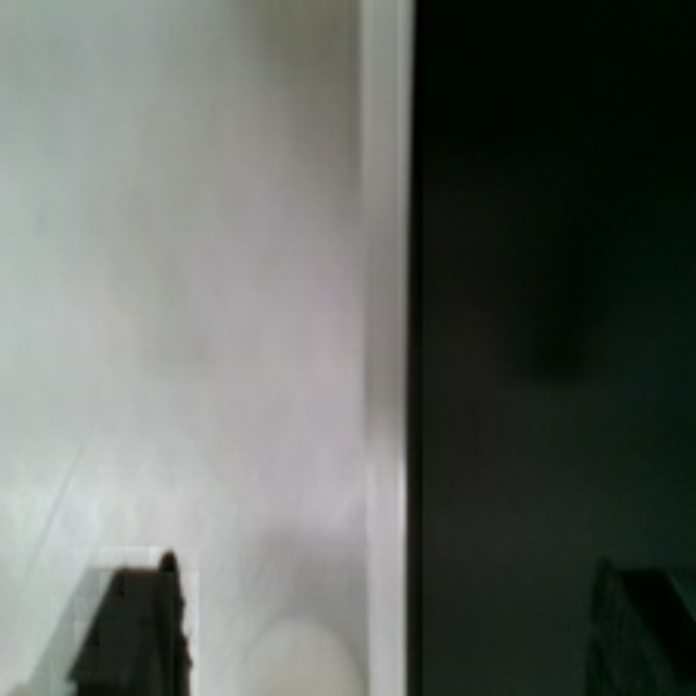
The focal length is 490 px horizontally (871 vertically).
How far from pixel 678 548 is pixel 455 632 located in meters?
0.05

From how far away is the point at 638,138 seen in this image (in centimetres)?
9.3

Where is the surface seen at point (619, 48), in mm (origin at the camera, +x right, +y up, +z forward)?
(49, 30, 90)

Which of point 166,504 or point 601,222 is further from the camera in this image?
point 166,504

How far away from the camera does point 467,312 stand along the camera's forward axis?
10.3 cm

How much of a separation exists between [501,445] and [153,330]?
7.8cm

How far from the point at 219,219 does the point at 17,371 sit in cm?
5.4

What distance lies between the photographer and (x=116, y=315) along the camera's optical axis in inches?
4.24

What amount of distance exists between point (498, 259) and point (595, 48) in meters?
0.03

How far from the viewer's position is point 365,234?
9.8cm

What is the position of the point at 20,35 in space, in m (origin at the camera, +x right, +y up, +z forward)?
(-0.065, 0.034, 0.095)

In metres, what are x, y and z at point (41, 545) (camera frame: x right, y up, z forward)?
(-0.078, -0.029, 0.124)

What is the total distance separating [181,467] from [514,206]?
8.1 cm

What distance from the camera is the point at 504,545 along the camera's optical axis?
115 mm

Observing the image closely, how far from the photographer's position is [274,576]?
0.393 feet

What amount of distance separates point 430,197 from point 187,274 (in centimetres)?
5.1

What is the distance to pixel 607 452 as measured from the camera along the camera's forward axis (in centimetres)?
10.8

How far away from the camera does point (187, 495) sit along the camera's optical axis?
0.384 feet

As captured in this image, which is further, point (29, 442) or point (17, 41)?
point (29, 442)

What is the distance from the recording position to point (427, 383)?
10.7 cm

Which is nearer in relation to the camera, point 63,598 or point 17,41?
point 17,41
